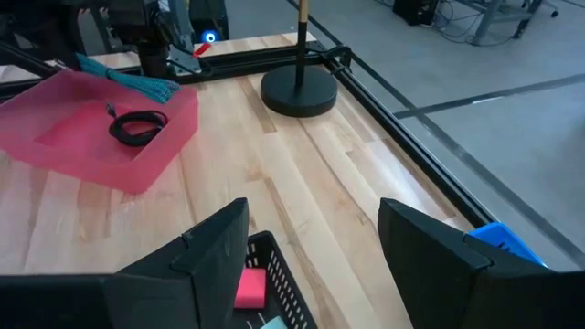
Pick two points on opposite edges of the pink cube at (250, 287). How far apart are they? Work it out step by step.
Real size ≈ 3.9 cm
Edge pixels: (250, 268), (250, 308)
Apparent size = 308 - 268 = 40 px
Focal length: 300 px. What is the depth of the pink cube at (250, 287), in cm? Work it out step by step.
Depth = focal length * real size / apparent size = 300 * 3.9 / 40 = 29.2 cm
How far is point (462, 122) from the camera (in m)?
2.069
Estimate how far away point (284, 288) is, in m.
0.301
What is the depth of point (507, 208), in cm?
154.0
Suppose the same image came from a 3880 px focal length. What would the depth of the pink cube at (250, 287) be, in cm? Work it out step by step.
Depth = focal length * real size / apparent size = 3880 * 3.9 / 40 = 378.3 cm
